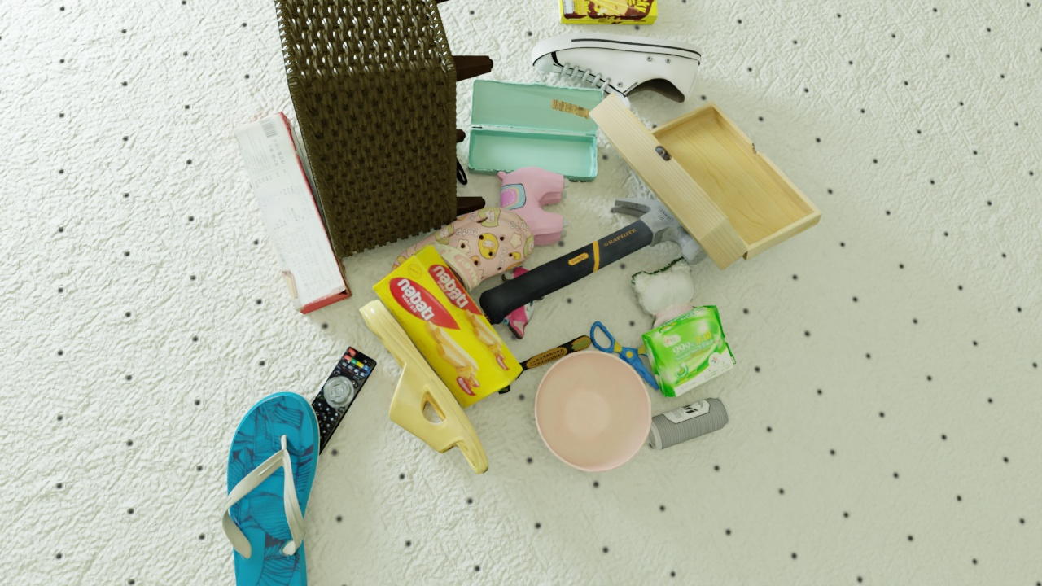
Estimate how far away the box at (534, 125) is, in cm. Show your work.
Edge pixels: (470, 121), (597, 132)
Real size across the line of sight: about 18.3 cm
Size in pixels = sqrt((597 - 470)^2 + (132 - 121)^2) = 127 px
Focal length: about 750 px
Depth = focal length * real size / size in pixels = 750 * 18.3 / 127 = 108.1 cm
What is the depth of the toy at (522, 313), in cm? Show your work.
Edge pixels: (515, 267), (520, 339)
Real size across the line of sight: about 9.7 cm
Size in pixels = sqrt((520 - 515)^2 + (339 - 267)^2) = 72 px
Depth = focal length * real size / size in pixels = 750 * 9.7 / 72 = 101.0 cm
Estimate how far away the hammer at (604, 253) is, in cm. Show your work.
Edge pixels: (479, 305), (694, 239)
Real size across the line of sight: about 30.0 cm
Size in pixels = sqrt((694 - 479)^2 + (305 - 239)^2) = 225 px
Depth = focal length * real size / size in pixels = 750 * 30.0 / 225 = 100.0 cm
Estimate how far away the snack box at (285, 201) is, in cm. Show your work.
Edge pixels: (257, 120), (324, 306)
Real size across the line of sight: about 26.7 cm
Size in pixels = sqrt((324 - 257)^2 + (306 - 120)^2) = 198 px
Depth = focal length * real size / size in pixels = 750 * 26.7 / 198 = 101.1 cm
